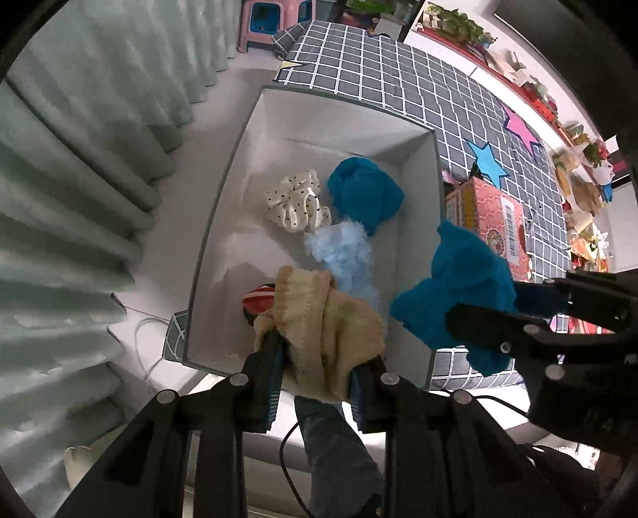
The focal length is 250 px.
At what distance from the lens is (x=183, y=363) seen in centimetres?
15.8

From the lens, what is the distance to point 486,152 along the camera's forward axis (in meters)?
0.38

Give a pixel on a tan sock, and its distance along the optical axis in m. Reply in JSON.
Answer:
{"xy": [327, 326], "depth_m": 0.099}

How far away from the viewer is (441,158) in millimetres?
346

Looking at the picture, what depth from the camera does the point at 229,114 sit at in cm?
90.1

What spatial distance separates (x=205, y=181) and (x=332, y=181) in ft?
2.50

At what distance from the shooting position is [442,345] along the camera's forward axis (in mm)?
124

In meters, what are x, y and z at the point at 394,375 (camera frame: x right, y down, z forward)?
(0.029, 0.037, 0.079)

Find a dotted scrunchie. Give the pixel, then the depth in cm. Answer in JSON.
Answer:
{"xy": [296, 201], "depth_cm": 23.5}

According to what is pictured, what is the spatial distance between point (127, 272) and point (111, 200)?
33.1 cm

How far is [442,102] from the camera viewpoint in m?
0.38

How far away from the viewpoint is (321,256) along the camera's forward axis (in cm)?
24.3

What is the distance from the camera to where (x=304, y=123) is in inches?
10.45

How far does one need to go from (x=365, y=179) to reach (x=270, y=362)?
23.1 cm

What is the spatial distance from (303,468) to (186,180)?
1.20 m

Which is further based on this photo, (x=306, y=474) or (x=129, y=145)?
(x=306, y=474)

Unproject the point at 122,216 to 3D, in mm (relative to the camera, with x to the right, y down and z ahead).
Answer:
(-626, -180, 608)

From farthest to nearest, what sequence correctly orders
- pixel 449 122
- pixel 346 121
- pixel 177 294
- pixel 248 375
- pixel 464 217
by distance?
pixel 177 294, pixel 449 122, pixel 346 121, pixel 464 217, pixel 248 375

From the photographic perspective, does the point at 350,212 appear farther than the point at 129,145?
No

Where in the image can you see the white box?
(239,167)

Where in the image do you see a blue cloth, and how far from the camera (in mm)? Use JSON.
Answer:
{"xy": [365, 193], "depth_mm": 260}
